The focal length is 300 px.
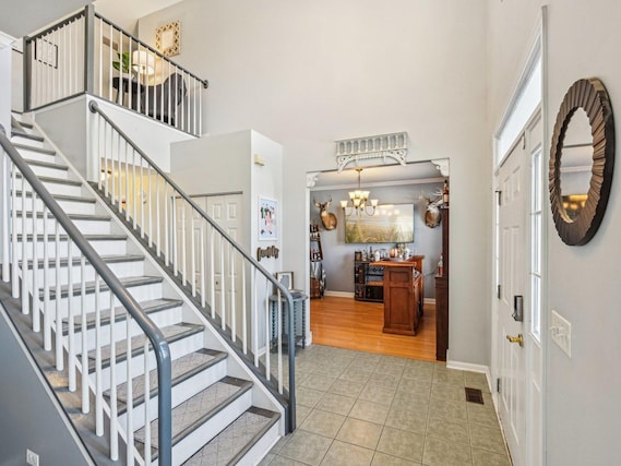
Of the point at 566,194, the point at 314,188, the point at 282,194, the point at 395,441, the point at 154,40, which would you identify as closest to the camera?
the point at 566,194

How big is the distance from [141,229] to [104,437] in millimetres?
1895

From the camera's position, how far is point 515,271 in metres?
1.98

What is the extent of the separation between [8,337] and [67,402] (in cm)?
56

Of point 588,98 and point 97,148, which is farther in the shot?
point 97,148

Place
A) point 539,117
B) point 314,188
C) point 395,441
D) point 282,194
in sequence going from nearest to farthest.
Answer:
point 539,117 < point 395,441 < point 282,194 < point 314,188

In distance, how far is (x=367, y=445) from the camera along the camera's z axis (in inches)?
84.9

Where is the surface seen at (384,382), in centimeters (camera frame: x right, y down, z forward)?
(76, 152, 307)

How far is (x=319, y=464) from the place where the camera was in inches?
77.9

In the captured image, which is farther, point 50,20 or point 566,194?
point 50,20

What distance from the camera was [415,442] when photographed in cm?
218

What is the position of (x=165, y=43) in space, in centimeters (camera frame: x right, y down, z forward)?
(-258, -339, 545)

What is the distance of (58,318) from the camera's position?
1447 millimetres

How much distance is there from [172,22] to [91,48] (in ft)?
8.70

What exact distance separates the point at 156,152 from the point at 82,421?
3.48 metres

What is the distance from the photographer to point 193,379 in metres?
2.15

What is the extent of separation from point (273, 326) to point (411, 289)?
82.9 inches

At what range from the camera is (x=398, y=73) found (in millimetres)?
3697

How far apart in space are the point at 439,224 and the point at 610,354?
605 cm

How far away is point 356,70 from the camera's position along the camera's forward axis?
154 inches

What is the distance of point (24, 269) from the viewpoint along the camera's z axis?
1640 mm

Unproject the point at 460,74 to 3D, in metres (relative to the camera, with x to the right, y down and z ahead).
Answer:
(1.69, -1.79, 3.39)

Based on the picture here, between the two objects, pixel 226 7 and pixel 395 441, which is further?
pixel 226 7
